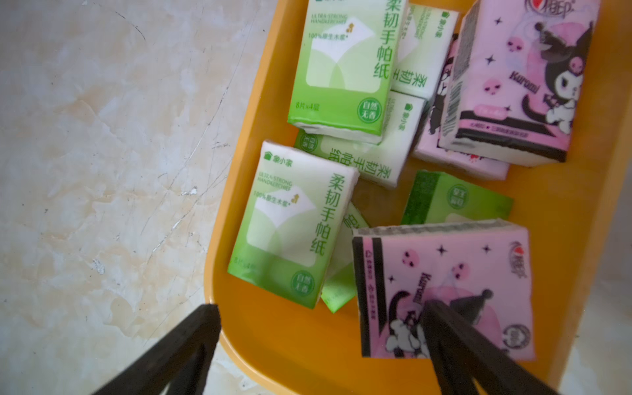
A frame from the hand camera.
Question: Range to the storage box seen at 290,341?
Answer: approximately 13.1 centimeters

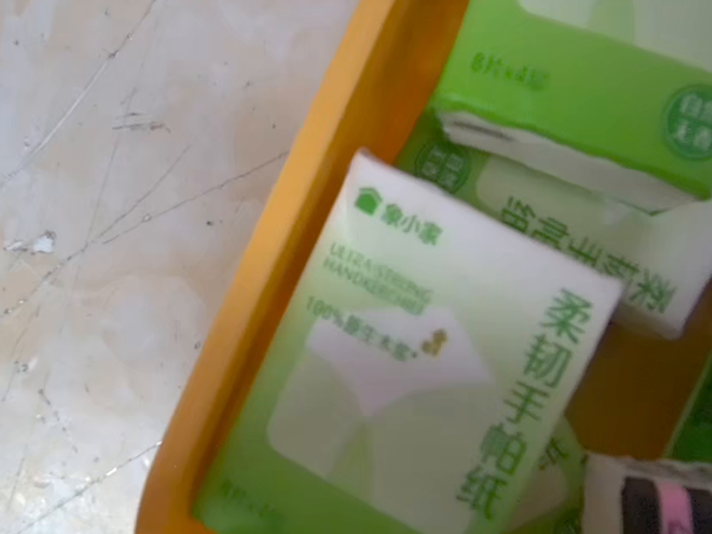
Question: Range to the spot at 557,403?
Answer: approximately 10.8 centimeters

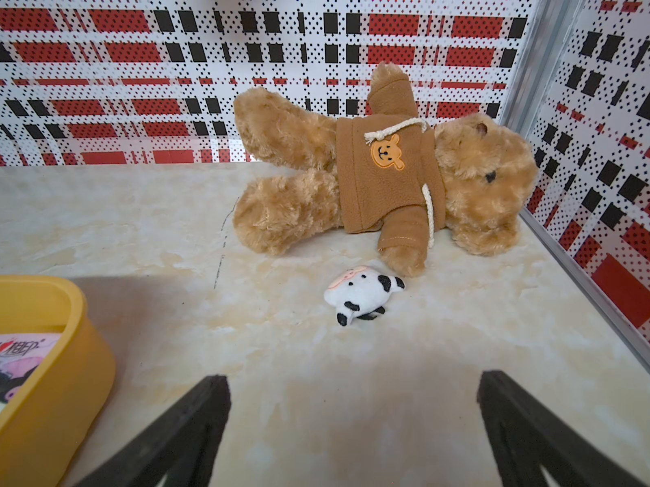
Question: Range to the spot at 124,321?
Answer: approximately 25.4 centimeters

